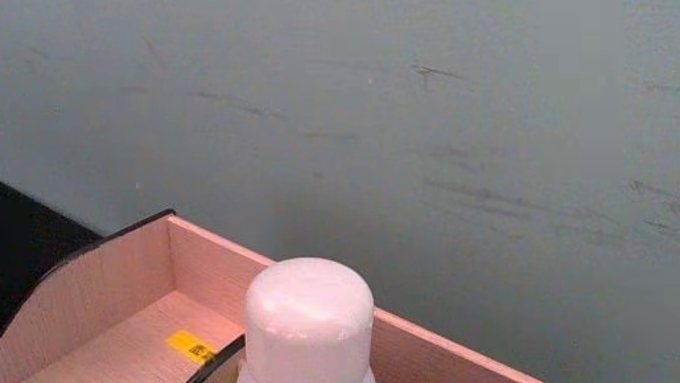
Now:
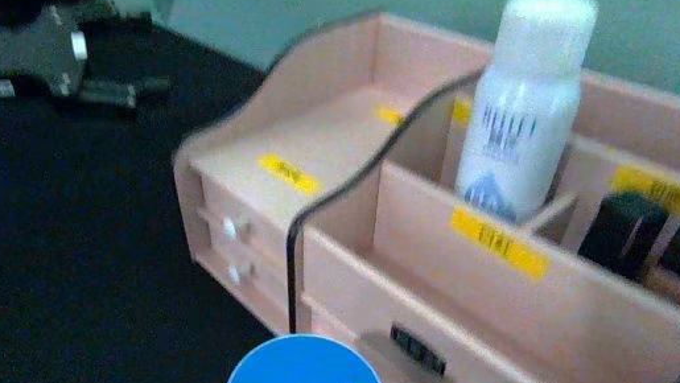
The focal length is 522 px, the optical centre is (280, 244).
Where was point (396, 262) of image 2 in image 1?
out of view
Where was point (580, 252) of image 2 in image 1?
out of view
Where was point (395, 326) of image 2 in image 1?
out of view
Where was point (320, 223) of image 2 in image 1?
out of view
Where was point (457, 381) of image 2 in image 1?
out of view
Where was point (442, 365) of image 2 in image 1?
out of view
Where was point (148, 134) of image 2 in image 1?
out of view
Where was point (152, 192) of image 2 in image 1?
out of view
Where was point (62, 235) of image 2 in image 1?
out of view
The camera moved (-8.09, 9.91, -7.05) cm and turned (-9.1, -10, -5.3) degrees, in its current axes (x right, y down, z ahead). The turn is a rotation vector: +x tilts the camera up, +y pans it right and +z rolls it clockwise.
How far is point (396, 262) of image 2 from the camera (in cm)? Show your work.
Same point in image 1: out of view, so can't triangulate
Depth by eye ≈ 30.3 cm
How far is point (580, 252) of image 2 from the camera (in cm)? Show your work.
Same point in image 1: out of view, so can't triangulate
Depth by eye ≈ 24.1 cm
